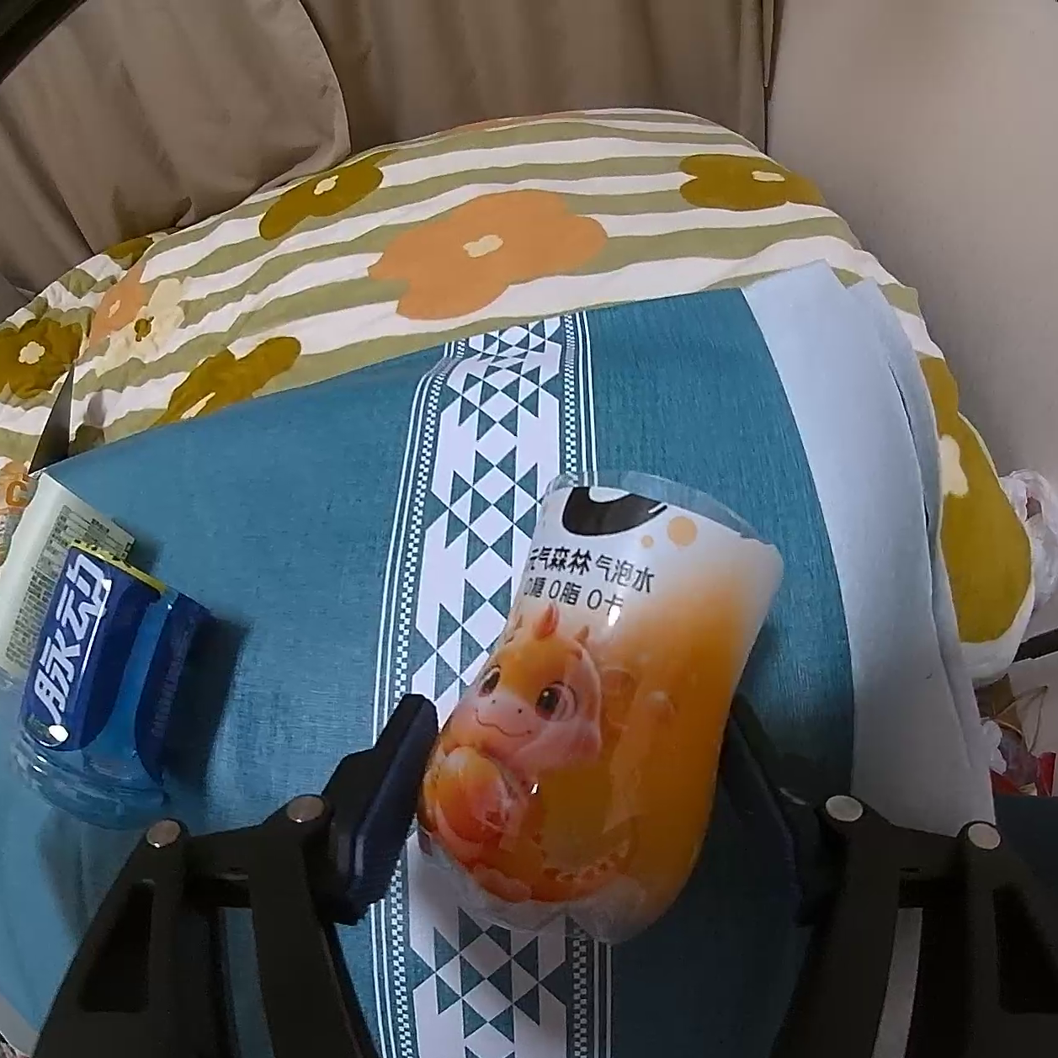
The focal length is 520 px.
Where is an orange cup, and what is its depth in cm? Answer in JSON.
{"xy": [593, 706], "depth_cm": 8.4}
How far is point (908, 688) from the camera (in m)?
0.092
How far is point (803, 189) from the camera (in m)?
0.515
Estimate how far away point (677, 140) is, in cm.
64.1
